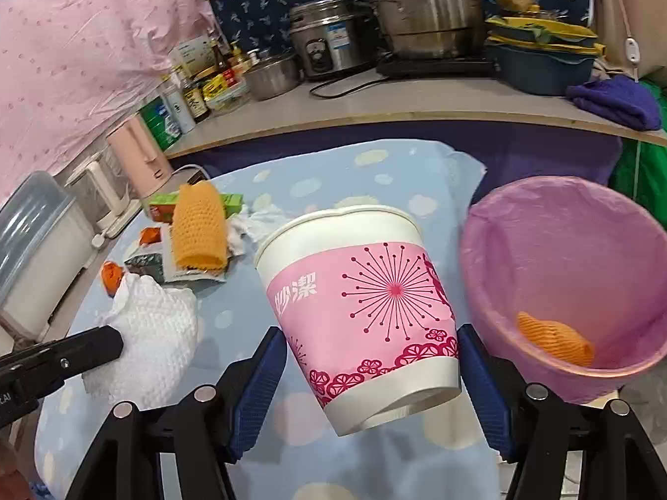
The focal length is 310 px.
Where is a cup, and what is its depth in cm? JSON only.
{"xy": [365, 319], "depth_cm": 10.5}
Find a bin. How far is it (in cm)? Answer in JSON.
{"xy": [575, 289], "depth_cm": 33.3}
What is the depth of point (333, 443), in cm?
19.9
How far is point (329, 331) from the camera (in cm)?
10.3
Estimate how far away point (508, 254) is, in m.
0.339
